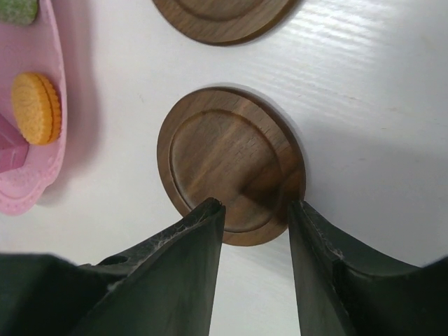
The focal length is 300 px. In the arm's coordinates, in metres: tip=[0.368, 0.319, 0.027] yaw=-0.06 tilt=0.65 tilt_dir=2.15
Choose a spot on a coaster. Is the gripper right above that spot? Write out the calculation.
Coaster: at (231, 165)
Spot straight below the gripper: (262, 196)
Offset right in the picture ≈ -0.018 m
Offset up in the picture ≈ 0.014 m
Picture right, in the arm's axes = (cos(yaw), sin(yaw)) = (cos(-0.06), sin(-0.06)) = (0.998, -0.060)
Picture up, in the arm's axes = (-sin(yaw), cos(yaw)) = (0.060, 0.998)
Move = offset right × picture right + offset up × picture up = -0.018 × (0.998, -0.060) + 0.014 × (0.060, 0.998) = (-0.017, 0.015) m
Target = tip + move = (0.368, 0.319) + (-0.017, 0.015) = (0.351, 0.334) m
Length of the move = √((-0.017)² + 0.015²) = 0.023 m
Lined up (within 0.02 m)? 0.023 ≥ 0.02, so no
